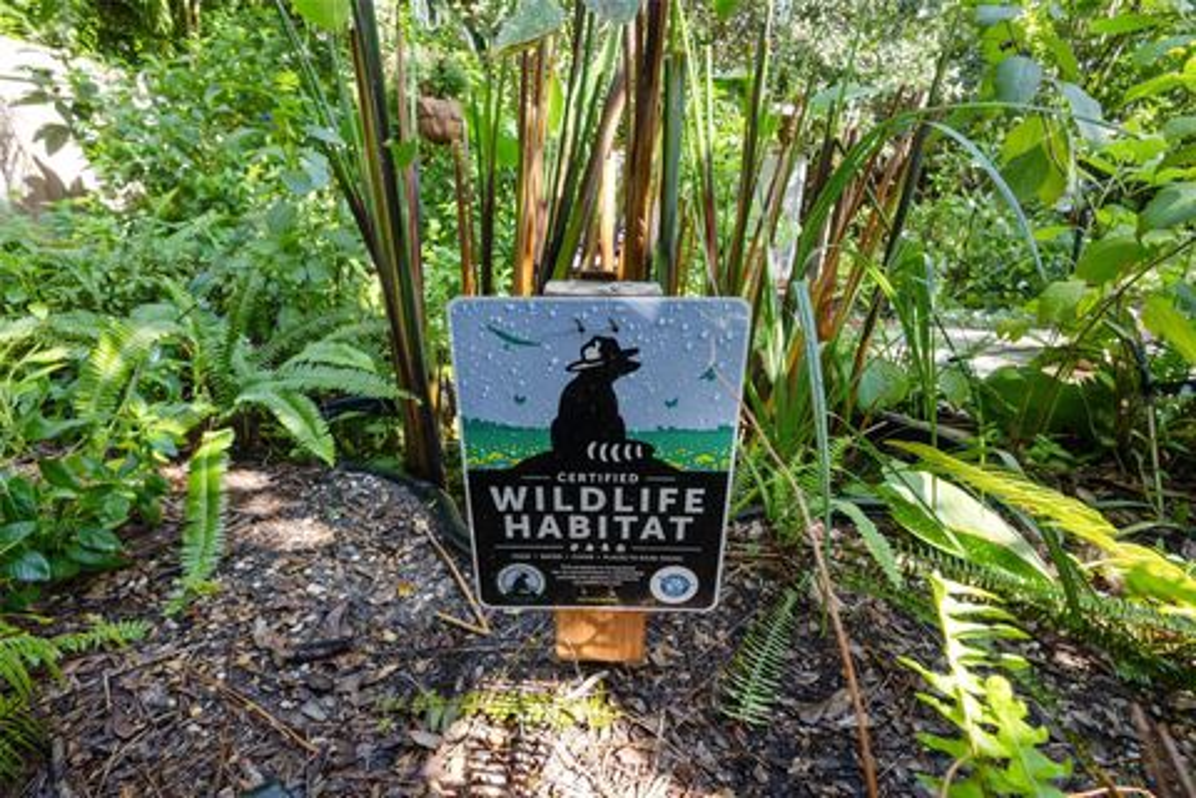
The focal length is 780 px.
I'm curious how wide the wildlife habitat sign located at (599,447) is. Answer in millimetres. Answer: 252mm
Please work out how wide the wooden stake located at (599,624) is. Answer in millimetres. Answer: 92mm
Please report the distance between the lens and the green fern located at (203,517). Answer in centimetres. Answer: 94.5cm
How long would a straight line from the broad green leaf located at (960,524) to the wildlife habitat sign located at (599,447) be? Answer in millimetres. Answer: 356mm
